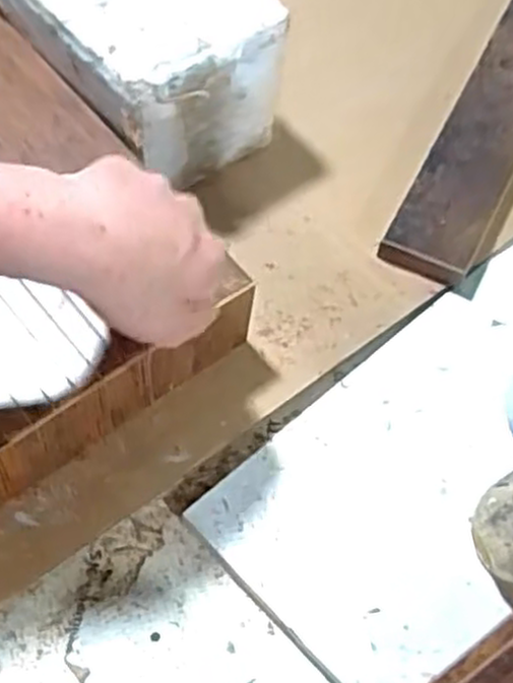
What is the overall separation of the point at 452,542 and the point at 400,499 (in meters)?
0.040

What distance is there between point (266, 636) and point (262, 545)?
5.4cm

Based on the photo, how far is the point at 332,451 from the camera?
49.5cm

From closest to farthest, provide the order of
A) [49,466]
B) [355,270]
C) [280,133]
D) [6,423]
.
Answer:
[6,423]
[49,466]
[355,270]
[280,133]

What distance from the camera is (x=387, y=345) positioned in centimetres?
53.8

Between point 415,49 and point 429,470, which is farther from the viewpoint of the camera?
point 415,49

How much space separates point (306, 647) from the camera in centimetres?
42.8

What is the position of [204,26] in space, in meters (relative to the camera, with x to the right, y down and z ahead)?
(-0.035, -0.185, 0.529)

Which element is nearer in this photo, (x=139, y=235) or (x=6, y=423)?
(x=139, y=235)

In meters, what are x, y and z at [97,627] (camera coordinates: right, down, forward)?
(-0.092, 0.166, 0.428)

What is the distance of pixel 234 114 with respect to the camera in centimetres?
55.8

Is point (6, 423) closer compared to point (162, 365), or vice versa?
point (6, 423)

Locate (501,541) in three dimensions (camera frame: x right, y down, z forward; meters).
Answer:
(0.132, 0.110, 0.426)

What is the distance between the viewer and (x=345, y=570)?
453 mm

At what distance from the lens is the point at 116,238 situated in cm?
36.2

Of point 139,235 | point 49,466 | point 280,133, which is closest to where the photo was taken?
point 139,235

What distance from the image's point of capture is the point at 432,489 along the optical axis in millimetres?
487

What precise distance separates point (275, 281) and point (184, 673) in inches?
10.60

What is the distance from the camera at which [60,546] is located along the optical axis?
438 mm

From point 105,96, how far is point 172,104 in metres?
0.043

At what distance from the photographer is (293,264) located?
0.566m

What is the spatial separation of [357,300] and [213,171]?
0.140 m

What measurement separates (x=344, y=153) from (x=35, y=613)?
0.400 metres
